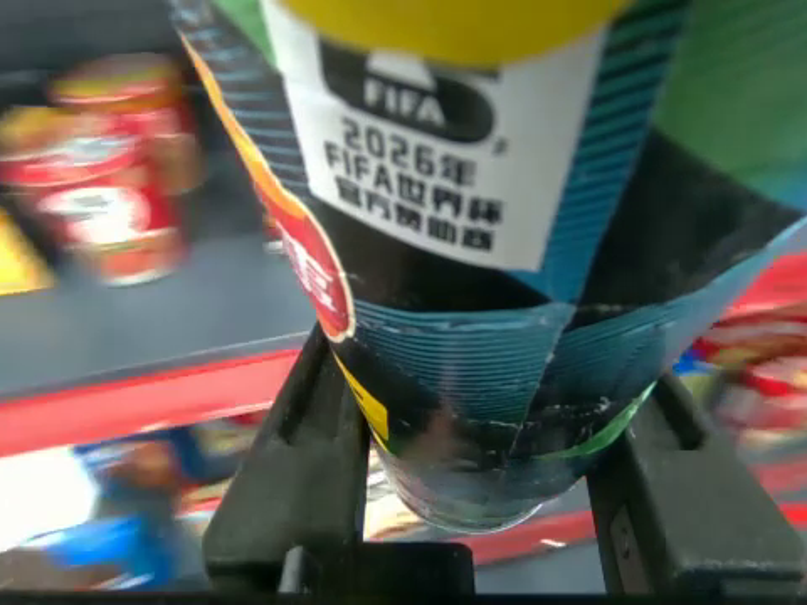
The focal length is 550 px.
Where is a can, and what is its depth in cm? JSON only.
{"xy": [66, 157], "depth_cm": 34.9}
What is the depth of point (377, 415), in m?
0.07
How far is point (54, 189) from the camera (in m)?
0.33
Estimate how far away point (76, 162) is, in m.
0.34
